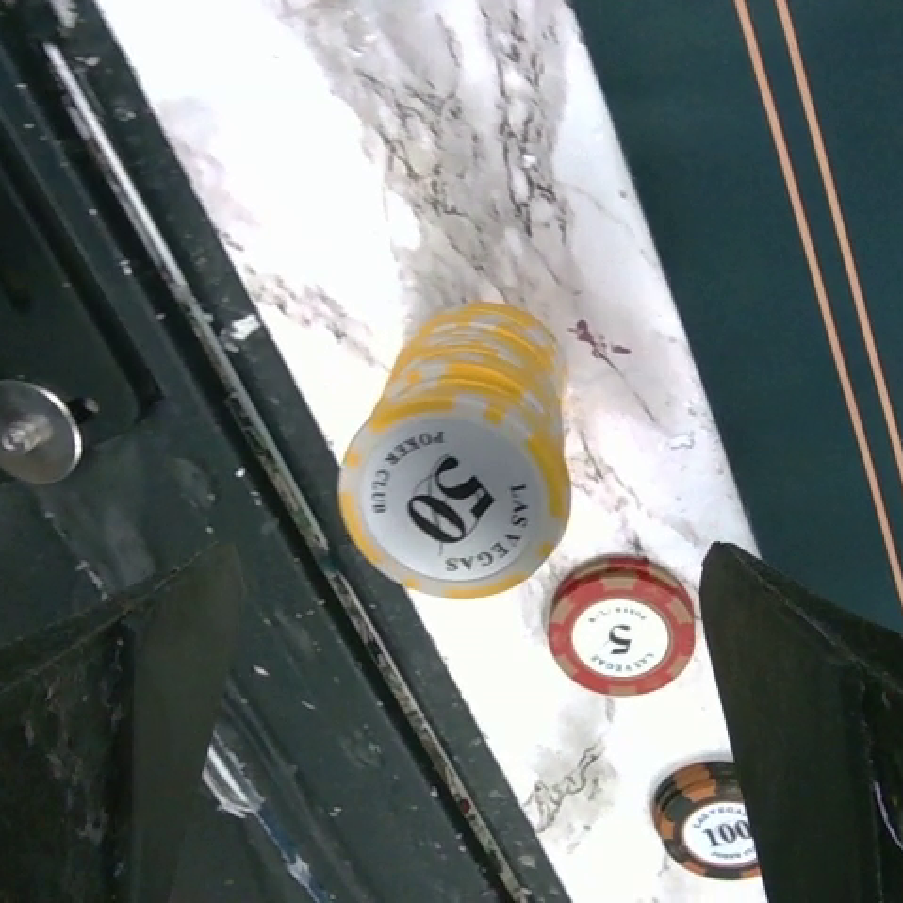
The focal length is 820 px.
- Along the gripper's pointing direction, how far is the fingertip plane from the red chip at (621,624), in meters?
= 0.026
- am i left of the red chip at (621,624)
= Yep.
